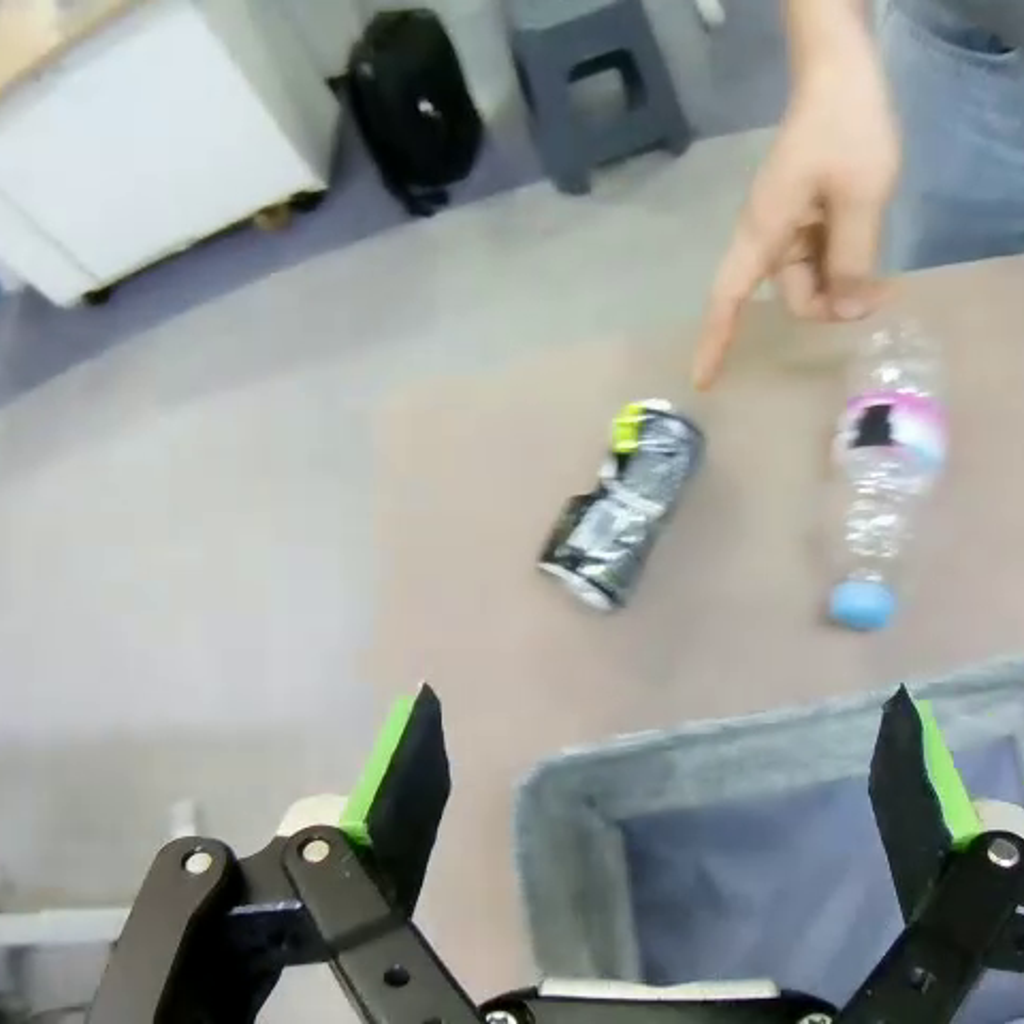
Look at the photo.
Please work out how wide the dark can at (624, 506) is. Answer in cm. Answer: approx. 4 cm
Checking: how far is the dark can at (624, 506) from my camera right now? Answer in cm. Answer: approx. 40 cm
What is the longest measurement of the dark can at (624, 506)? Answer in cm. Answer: approx. 11 cm
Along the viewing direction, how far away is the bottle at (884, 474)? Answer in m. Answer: approx. 0.38 m
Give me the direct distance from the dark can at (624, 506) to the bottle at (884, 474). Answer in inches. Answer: approx. 5 in
